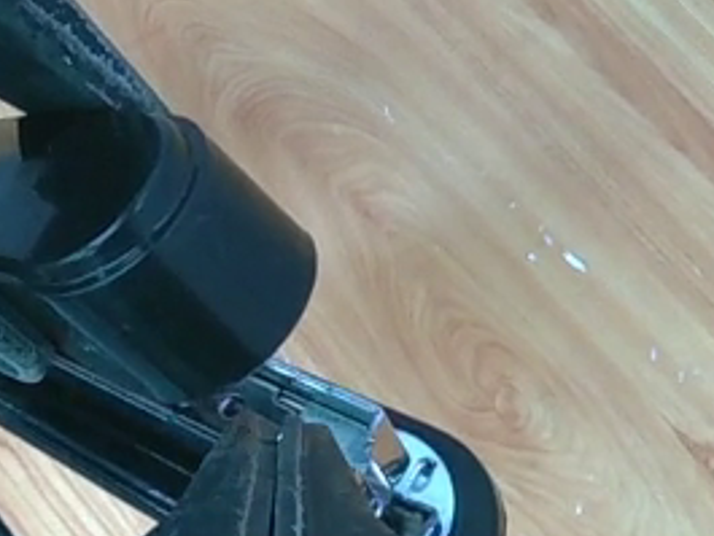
**Question:** Can you tell me whether pixel column 534, row 534 or pixel column 176, row 179 is closer to the camera?
**Answer:** Pixel column 176, row 179

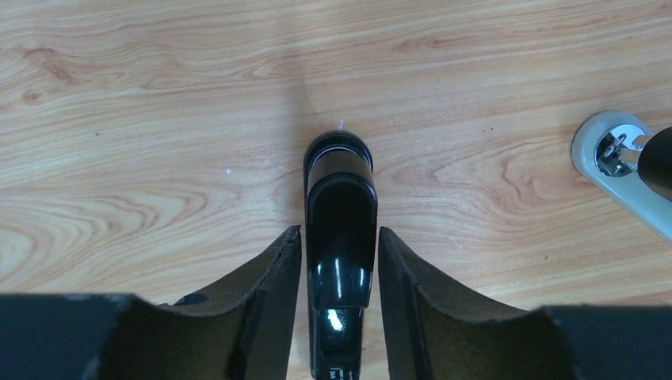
**Question:** Can you tell me whether pixel column 337, row 75 or pixel column 443, row 255 is closer to the camera?
**Answer:** Pixel column 337, row 75

